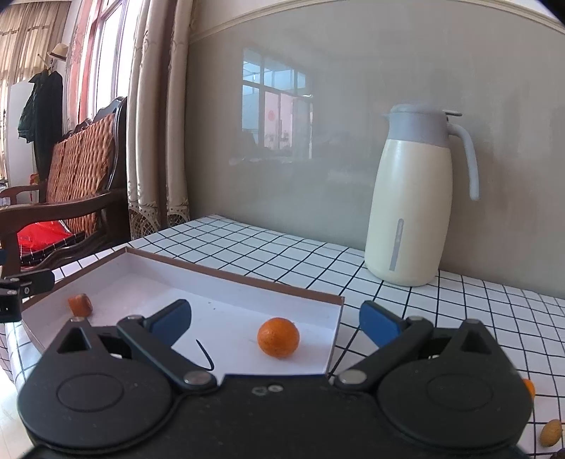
The camera sees the cream thermos jug at a depth of 33.5 cm.
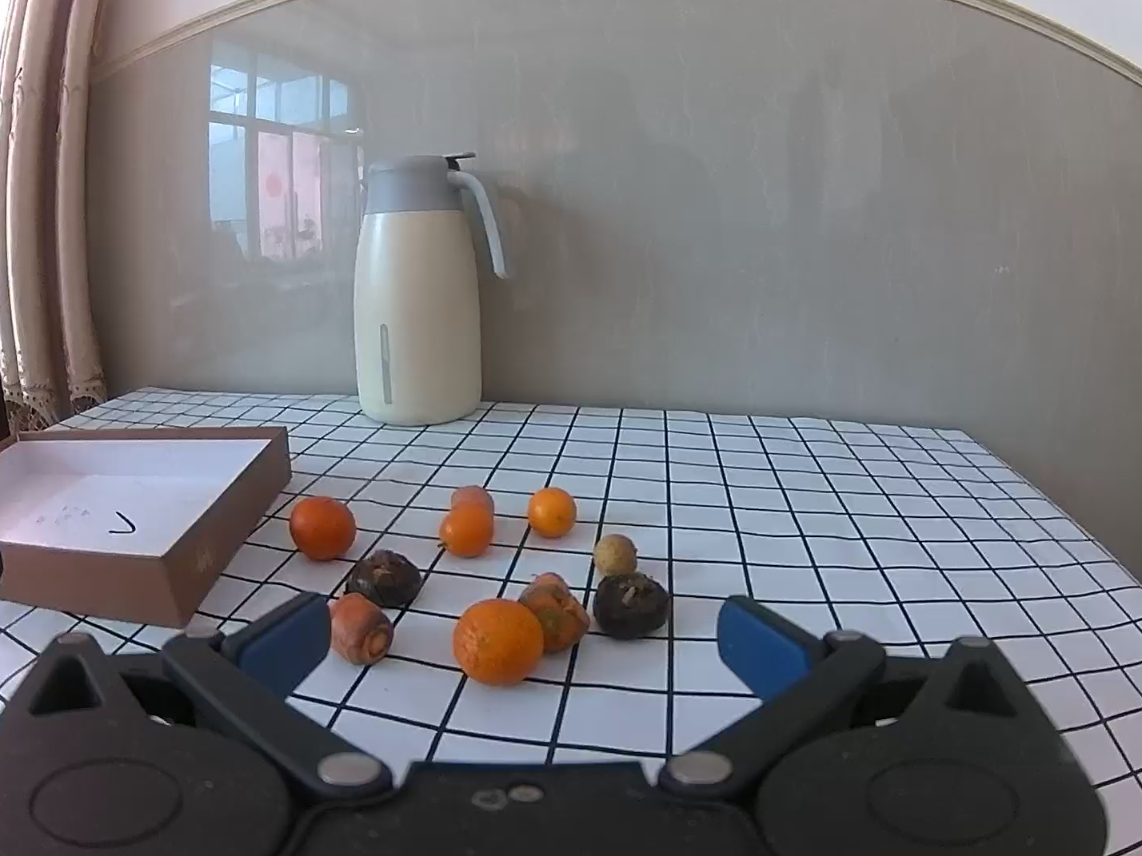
The camera sees the checked cloth at a depth of 45.4 cm.
